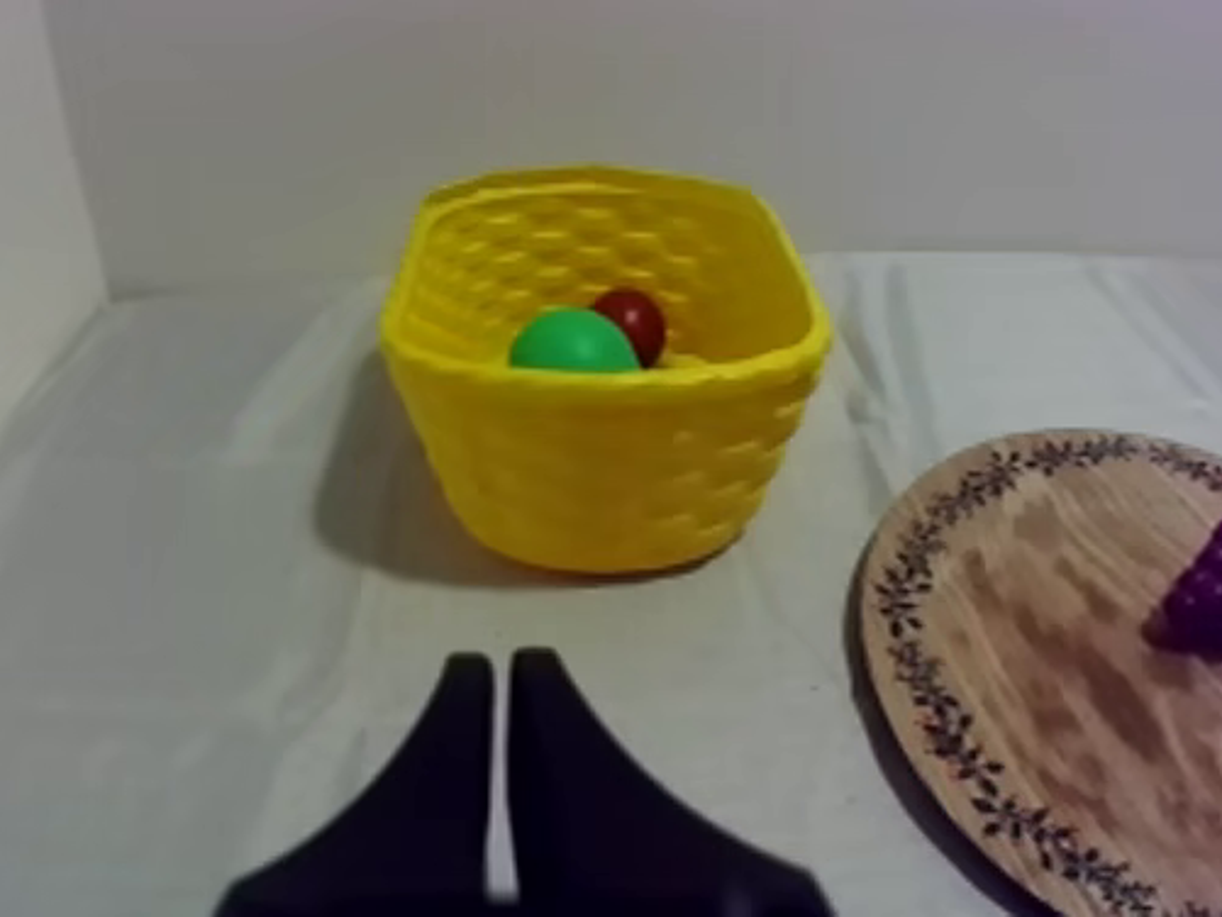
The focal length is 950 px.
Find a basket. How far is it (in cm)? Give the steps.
Pixel: (611, 467)
Opposite edges: (389, 370), (820, 370)
Apparent span = 820 - 389 = 431 px
True span ~ 17.1 cm
Distance from the camera = focal length * true span / apparent span = 950 * 17.1 / 431 = 37.7 cm
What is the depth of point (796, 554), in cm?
40.3
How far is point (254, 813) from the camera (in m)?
0.325
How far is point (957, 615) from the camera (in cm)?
34.9
